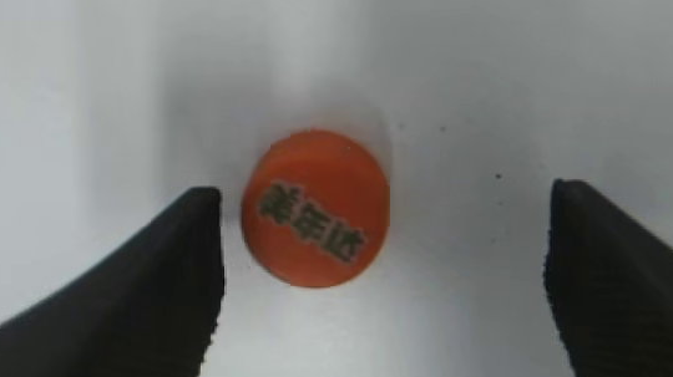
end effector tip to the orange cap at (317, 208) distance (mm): 21
